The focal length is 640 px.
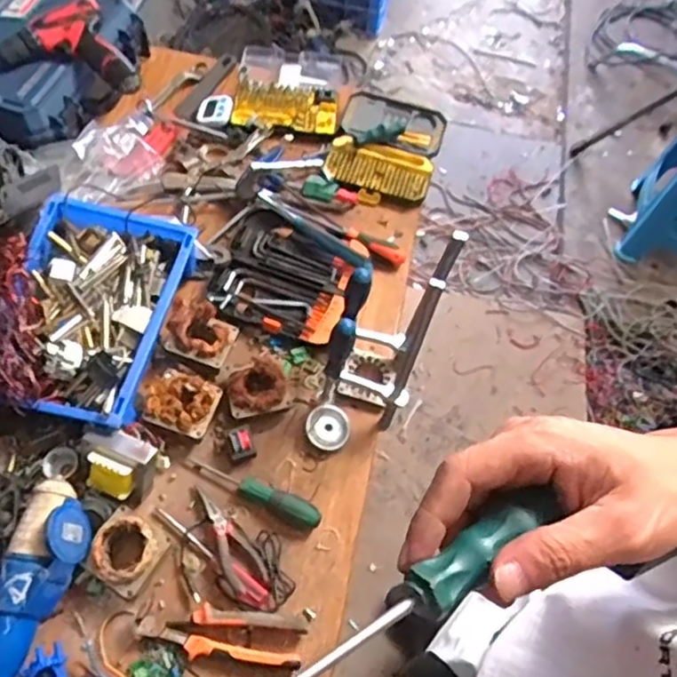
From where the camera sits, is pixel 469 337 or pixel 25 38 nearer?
pixel 25 38

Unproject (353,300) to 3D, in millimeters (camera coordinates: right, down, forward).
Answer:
(19, -50, 834)

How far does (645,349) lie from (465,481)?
1970 millimetres

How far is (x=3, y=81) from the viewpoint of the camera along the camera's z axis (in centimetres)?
105.7

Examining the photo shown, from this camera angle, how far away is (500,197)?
2282 millimetres

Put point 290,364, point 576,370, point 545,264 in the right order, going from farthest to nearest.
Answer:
point 545,264
point 576,370
point 290,364

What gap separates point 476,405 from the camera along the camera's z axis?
69.57 inches

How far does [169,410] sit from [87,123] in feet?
1.841

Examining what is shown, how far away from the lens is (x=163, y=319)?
34.81 inches

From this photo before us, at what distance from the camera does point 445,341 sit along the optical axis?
1.863m

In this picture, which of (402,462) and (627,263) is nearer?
(402,462)

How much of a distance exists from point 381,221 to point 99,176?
1.582 feet

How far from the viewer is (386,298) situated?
1023mm

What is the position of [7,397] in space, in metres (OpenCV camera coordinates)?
(-0.396, 0.071, 0.762)

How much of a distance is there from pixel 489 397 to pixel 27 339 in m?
1.279

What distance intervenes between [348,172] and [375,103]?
0.515 ft

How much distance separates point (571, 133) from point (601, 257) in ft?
2.393

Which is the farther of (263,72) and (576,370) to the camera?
(576,370)

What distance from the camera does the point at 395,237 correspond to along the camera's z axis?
43.01 inches

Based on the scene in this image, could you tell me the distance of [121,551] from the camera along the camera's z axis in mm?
780

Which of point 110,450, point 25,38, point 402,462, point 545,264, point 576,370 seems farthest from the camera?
point 545,264

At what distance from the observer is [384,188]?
1.144m

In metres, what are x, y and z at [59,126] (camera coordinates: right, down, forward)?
(-0.458, -0.349, 1.047)
